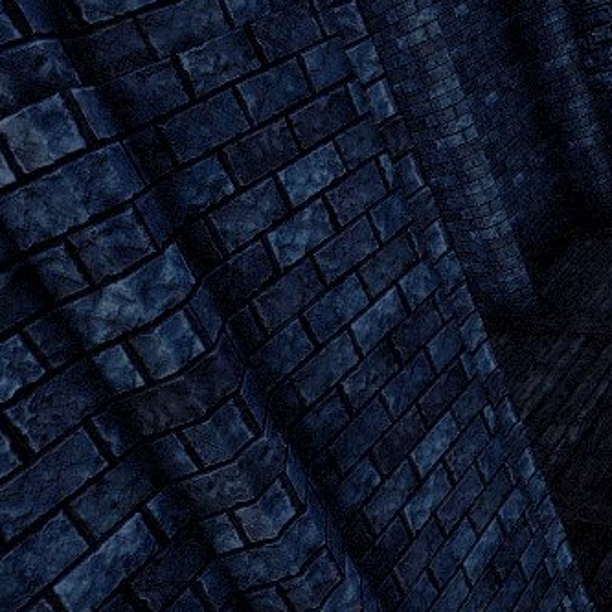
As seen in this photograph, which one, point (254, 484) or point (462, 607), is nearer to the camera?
point (254, 484)

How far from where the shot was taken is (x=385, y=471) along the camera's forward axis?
2805 mm

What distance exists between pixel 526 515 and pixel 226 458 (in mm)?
2248

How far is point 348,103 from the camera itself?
103 inches

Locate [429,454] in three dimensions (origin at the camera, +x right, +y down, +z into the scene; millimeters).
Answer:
(609, 737, 2995)

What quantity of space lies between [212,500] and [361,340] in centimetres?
97

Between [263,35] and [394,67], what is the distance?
21.4ft

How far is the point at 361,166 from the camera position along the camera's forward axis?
2.67 meters

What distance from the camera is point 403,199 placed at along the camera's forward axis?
2847 mm

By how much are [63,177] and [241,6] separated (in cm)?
110

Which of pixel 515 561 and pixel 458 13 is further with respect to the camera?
pixel 458 13

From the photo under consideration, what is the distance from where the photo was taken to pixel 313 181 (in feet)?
8.22

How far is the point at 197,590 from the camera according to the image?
87.1 inches

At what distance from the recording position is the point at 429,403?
9.80 feet

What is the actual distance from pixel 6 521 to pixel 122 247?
2.98ft

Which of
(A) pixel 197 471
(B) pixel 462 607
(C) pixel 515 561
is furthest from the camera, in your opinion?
(C) pixel 515 561

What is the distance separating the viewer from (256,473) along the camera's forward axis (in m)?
2.14

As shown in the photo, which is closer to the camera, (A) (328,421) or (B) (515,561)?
(A) (328,421)

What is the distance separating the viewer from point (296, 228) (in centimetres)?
246

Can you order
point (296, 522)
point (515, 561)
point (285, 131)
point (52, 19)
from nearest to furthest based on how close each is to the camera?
point (52, 19) → point (296, 522) → point (285, 131) → point (515, 561)

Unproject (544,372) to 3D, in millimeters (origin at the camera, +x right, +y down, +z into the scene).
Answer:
(3130, 854, 7894)

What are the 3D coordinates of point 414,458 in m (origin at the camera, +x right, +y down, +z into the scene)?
(0.52, 0.74, 2.93)

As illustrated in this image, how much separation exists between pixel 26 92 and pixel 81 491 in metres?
1.26
